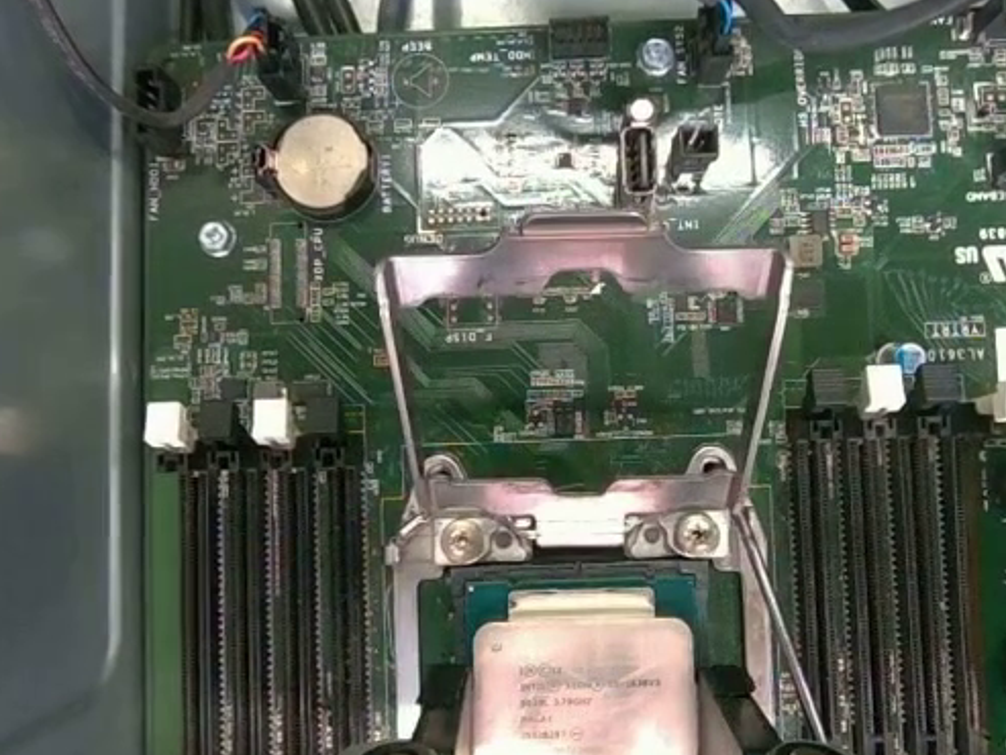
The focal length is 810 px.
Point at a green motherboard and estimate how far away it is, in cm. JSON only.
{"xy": [970, 194], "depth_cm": 16.8}
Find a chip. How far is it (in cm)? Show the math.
Pixel: (900, 98)
Endpoints: (876, 109), (929, 109)
Apparent span = 929 - 876 = 53 px
Physical span ≈ 1.1 cm
Distance = focal length * physical span / apparent span = 810 * 1.1 / 53 = 16.8 cm
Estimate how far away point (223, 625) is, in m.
0.164
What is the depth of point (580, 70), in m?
0.172
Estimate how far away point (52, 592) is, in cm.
14.2
